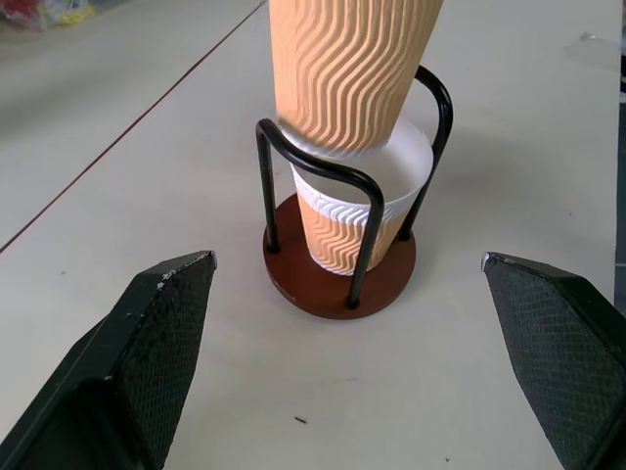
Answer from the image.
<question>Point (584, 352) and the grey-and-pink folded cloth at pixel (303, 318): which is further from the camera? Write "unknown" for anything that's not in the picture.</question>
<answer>unknown</answer>
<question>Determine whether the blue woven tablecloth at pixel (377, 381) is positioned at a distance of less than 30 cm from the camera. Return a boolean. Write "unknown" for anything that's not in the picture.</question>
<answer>unknown</answer>
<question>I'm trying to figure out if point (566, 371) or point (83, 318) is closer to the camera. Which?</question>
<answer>point (566, 371)</answer>
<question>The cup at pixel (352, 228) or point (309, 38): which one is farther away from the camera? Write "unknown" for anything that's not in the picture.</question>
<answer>the cup at pixel (352, 228)</answer>
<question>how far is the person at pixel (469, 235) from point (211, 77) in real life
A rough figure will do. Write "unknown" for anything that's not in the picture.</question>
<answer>unknown</answer>
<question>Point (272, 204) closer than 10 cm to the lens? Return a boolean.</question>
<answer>false</answer>
